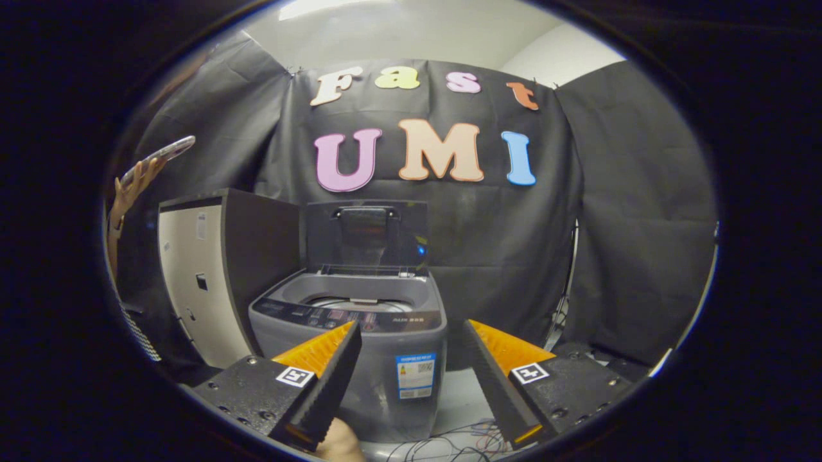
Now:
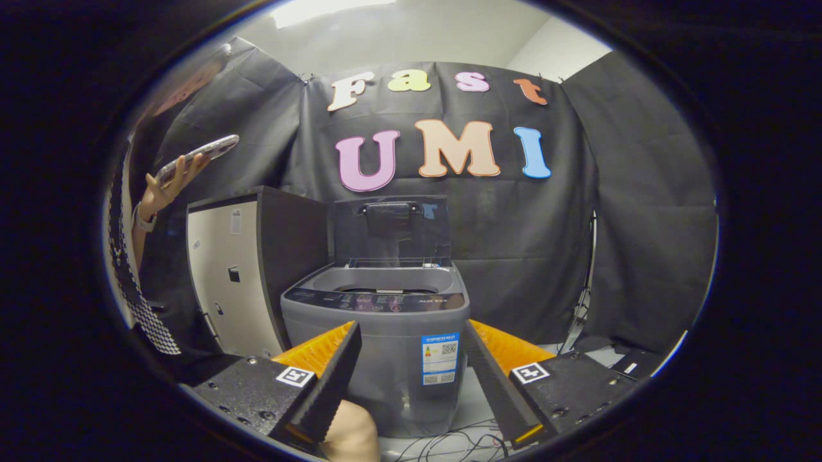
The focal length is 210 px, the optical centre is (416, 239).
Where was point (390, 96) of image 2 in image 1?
[376, 93]
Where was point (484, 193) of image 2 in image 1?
[466, 199]
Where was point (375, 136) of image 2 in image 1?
[356, 134]
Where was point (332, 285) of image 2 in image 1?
[303, 293]
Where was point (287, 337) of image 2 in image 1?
[259, 349]
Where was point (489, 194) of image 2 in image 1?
[471, 200]
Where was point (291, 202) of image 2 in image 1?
[260, 205]
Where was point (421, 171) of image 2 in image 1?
[401, 173]
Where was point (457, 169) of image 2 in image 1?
[439, 173]
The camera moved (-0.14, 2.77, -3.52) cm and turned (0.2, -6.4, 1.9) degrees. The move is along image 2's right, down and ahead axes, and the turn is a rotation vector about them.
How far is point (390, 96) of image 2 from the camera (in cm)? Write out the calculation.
In image 1: (376, 93)
Lens distortion: too large to triangulate
Depth ≈ 80.4 cm
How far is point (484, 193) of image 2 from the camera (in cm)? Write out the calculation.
In image 1: (466, 199)
Lens distortion: too large to triangulate
Depth ≈ 79.9 cm
